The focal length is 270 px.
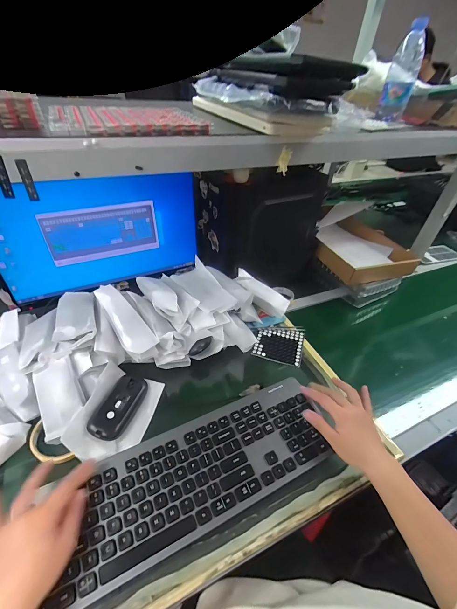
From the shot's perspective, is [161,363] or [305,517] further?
[161,363]

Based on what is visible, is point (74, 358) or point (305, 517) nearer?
point (305, 517)

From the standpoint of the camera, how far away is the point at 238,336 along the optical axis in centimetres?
54.4

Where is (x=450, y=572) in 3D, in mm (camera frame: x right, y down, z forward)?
(248, 299, 303)

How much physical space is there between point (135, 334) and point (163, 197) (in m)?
0.389

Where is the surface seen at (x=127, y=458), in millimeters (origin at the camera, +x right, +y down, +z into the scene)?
(-142, 215, 381)

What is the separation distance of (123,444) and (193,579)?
186 mm

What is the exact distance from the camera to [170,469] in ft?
1.237

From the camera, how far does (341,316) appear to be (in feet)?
3.031

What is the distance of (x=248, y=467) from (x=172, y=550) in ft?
0.423

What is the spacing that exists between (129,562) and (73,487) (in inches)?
4.10

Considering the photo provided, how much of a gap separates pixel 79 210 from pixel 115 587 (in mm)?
656

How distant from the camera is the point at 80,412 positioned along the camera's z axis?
406 mm

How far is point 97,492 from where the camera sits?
0.350 metres

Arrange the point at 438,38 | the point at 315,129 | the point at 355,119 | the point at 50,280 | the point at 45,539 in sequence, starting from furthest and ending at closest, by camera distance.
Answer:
the point at 438,38, the point at 50,280, the point at 315,129, the point at 355,119, the point at 45,539

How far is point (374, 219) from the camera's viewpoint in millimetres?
1470

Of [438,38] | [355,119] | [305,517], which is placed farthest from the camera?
[438,38]

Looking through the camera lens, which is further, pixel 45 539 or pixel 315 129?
pixel 315 129

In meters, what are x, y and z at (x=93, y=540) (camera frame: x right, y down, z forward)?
(-0.158, 0.275, 0.316)

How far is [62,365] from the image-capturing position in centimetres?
44.3

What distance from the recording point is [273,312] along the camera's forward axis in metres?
0.619

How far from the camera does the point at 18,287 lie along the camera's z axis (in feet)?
2.117

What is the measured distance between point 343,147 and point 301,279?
594 mm
